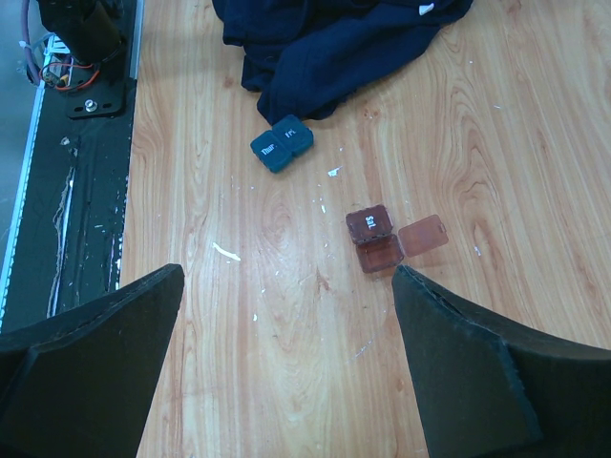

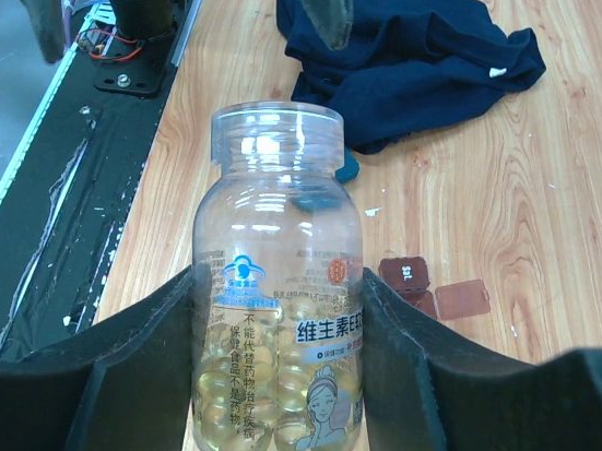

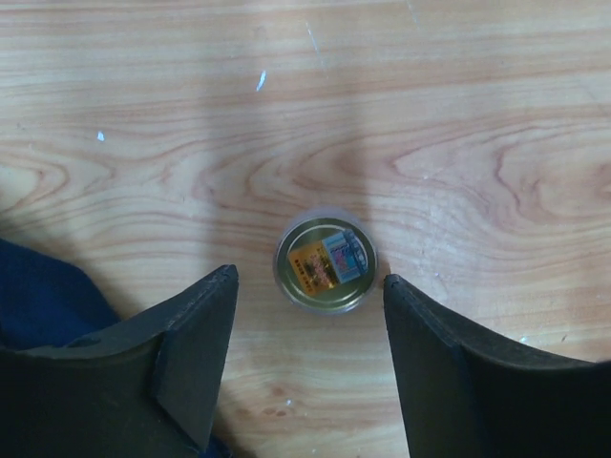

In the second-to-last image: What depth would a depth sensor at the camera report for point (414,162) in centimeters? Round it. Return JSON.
{"value_cm": 43}

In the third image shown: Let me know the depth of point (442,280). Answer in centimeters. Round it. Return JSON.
{"value_cm": 15}

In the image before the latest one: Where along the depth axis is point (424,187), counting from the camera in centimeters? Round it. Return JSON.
{"value_cm": 42}

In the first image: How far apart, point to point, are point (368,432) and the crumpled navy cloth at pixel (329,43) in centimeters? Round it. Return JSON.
{"value_cm": 36}

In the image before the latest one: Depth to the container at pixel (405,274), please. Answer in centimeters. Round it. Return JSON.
{"value_cm": 35}

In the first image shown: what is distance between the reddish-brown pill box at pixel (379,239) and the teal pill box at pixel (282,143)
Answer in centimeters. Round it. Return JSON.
{"value_cm": 14}

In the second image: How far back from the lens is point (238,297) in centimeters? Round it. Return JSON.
{"value_cm": 10}

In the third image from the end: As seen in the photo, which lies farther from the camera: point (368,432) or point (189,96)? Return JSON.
{"value": "point (189,96)"}

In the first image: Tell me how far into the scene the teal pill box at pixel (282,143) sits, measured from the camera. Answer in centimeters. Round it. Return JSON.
{"value_cm": 38}

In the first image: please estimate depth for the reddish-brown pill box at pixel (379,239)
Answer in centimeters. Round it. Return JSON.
{"value_cm": 34}

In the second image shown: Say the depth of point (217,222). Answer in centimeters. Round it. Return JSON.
{"value_cm": 11}

